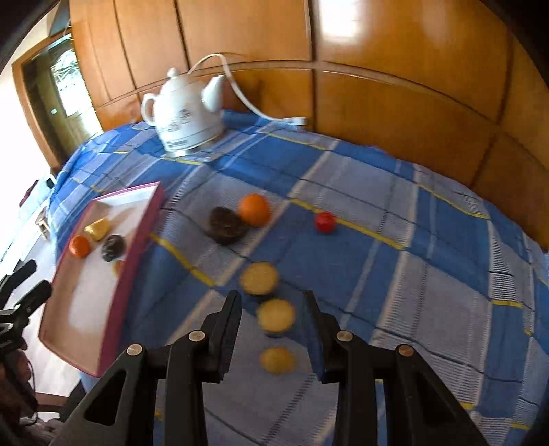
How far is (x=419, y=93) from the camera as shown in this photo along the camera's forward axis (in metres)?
0.24

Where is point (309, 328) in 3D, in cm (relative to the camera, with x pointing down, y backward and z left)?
(4.2, -9.1, -1.8)

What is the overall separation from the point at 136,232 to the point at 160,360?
227 mm

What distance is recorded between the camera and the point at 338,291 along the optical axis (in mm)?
208

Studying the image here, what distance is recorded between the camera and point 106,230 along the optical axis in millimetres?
278

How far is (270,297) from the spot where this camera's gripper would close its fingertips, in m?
0.07

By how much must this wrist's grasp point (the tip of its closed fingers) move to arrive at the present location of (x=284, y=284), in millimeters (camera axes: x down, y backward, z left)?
(11, -89, -14)

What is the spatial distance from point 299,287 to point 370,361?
15.5 cm

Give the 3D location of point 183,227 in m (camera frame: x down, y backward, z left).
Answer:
(-0.016, -0.256, 0.112)

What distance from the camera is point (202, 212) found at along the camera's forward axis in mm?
279

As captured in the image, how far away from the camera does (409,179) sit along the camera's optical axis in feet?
0.99

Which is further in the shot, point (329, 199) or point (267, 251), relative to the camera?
point (329, 199)

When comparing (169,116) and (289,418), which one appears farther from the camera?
(169,116)

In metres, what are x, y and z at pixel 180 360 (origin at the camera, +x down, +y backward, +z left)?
(0.043, -0.061, 0.032)

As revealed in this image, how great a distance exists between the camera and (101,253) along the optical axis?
9.10 inches

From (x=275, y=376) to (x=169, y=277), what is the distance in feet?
0.51

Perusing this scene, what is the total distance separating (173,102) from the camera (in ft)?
1.04

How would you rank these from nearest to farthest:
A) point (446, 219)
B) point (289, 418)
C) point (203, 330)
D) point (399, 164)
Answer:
1. point (203, 330)
2. point (289, 418)
3. point (446, 219)
4. point (399, 164)

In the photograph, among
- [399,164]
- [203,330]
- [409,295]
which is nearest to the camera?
[203,330]

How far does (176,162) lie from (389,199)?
1.324 ft

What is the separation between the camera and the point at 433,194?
28.0 centimetres

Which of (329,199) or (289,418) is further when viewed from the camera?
(329,199)

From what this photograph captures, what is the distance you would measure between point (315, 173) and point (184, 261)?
23.5cm

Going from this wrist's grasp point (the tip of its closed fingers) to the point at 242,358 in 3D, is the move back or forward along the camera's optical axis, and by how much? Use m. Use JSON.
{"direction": "forward", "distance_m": 0.045}

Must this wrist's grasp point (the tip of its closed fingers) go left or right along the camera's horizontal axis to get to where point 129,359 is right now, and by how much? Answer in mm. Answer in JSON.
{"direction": "left", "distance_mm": 53}

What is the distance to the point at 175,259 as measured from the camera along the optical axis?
230 mm

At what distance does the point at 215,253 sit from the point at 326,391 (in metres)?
0.19
